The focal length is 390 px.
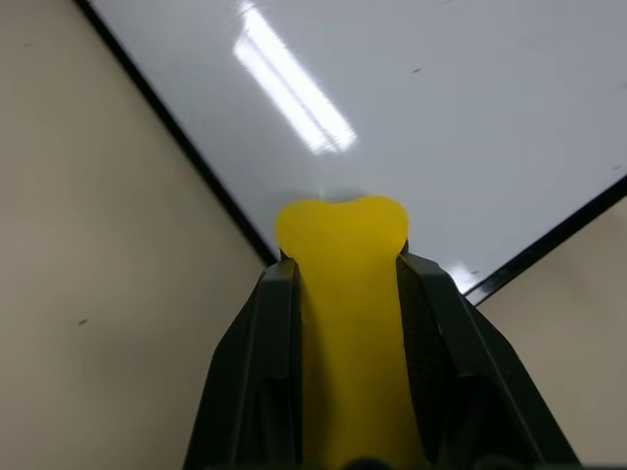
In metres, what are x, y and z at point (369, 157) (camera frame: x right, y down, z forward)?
(0.019, -0.024, 0.120)

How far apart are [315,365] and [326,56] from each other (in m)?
0.094

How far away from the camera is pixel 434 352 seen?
0.224 ft

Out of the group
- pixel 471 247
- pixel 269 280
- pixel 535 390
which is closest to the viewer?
pixel 535 390

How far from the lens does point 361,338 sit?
0.088 metres

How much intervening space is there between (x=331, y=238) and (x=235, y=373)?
0.044 m

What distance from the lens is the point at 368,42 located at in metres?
0.123

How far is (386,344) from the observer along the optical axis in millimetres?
87

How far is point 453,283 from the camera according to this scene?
0.078 meters

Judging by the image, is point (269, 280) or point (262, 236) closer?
point (269, 280)

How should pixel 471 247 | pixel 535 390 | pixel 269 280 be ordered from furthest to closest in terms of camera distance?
pixel 471 247 → pixel 269 280 → pixel 535 390

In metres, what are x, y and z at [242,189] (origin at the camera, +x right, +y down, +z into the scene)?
(-0.020, -0.014, 0.119)

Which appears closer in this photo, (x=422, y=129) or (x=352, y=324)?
(x=352, y=324)

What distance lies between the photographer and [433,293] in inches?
2.95

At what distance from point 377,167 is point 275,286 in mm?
58

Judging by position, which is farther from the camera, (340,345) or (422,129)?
(422,129)

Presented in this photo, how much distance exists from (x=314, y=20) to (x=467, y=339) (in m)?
0.108

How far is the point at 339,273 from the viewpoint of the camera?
0.307 feet

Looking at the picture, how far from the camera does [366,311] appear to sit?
0.295 ft

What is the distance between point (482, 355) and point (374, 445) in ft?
0.104

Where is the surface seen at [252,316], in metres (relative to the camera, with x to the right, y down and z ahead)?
(-0.010, 0.015, 0.072)

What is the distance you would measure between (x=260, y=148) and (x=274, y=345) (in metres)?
0.072

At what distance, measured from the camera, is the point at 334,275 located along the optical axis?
9.3 cm
